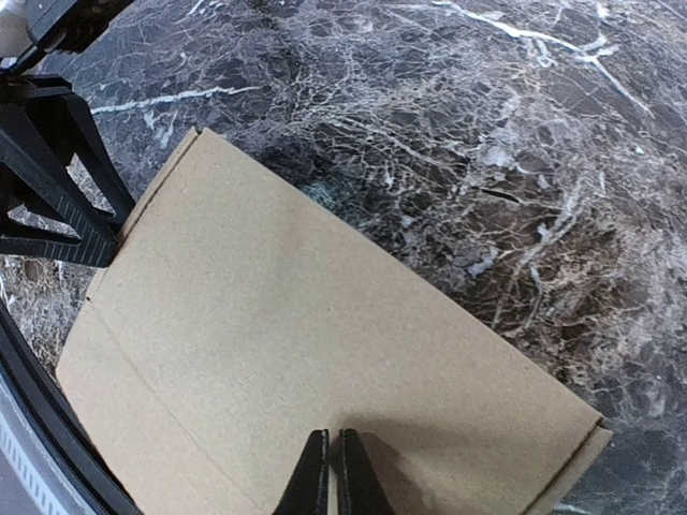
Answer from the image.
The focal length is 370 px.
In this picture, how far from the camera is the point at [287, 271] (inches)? ~4.4 in
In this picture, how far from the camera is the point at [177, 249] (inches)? ~5.0 in
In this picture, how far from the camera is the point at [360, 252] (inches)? ~4.2 in
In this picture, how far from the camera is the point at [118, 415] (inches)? ~4.7 in
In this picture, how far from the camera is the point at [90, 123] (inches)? ~5.7 in
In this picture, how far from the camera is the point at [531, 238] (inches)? ~5.5 in
